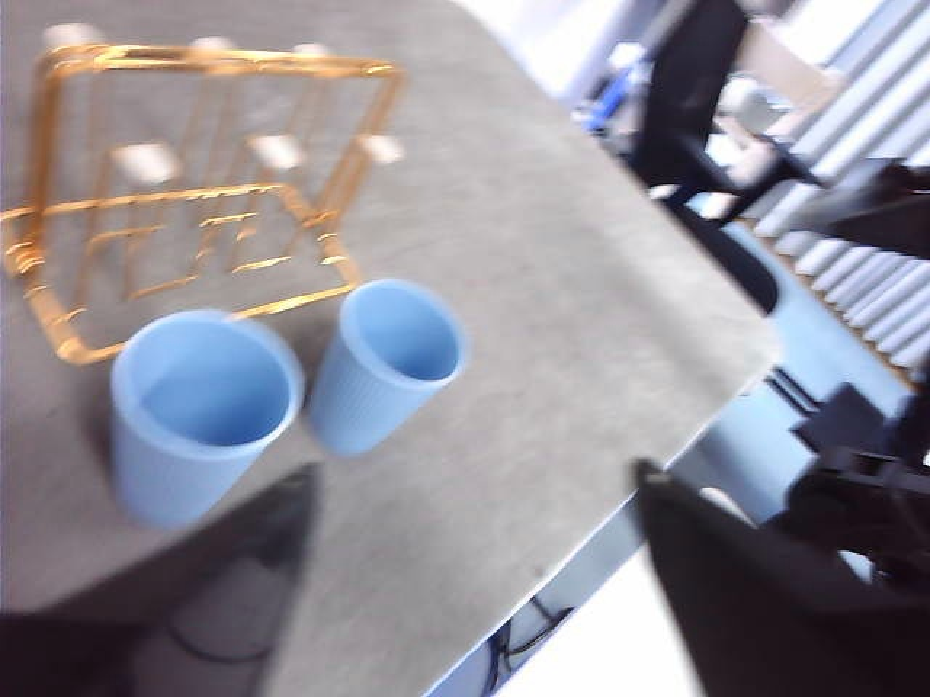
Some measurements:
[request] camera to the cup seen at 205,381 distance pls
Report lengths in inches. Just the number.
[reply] 14.6
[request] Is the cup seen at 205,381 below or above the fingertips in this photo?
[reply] above
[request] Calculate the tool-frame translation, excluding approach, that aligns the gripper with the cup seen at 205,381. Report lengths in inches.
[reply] left: 6.0, down: 3.0
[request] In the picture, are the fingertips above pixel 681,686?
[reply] yes
